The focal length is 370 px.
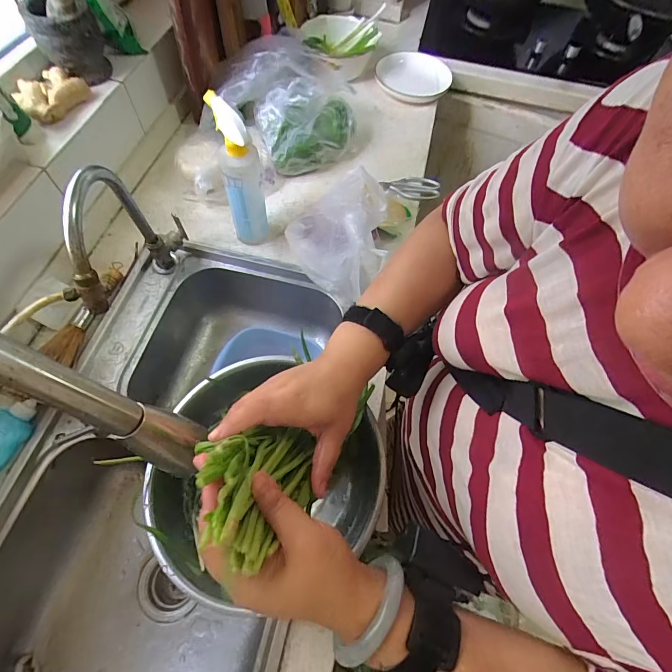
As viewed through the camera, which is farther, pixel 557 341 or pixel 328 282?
pixel 328 282

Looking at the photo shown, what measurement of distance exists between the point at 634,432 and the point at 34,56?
102.0 centimetres

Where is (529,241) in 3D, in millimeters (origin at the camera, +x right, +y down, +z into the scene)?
(162, -79, 314)

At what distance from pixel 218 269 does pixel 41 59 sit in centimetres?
49.3

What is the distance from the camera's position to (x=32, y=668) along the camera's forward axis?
0.571 m

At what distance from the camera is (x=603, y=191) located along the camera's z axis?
24.1 cm

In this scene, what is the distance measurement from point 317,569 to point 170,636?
0.562 metres

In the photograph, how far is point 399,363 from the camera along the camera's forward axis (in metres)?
0.397

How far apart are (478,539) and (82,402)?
1.048 ft

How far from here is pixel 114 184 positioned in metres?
0.511

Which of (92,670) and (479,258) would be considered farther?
(92,670)

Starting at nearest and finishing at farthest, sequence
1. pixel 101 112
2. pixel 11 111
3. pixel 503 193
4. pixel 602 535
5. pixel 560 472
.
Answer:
pixel 602 535 < pixel 560 472 < pixel 503 193 < pixel 11 111 < pixel 101 112

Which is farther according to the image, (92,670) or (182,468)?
(92,670)

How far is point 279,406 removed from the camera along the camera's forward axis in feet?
1.029

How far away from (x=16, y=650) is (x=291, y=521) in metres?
0.658

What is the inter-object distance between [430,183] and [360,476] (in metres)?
0.635

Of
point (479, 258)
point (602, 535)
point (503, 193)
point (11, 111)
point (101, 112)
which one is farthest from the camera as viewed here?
point (101, 112)

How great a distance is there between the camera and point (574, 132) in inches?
10.40

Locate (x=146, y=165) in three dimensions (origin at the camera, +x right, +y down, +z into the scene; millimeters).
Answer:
(-430, -387, 849)

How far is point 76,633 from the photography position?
1.984 feet

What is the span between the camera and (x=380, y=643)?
0.251m

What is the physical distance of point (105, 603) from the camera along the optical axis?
62.7 cm

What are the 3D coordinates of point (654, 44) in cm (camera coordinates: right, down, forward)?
(103.1, -94.3, 121.3)
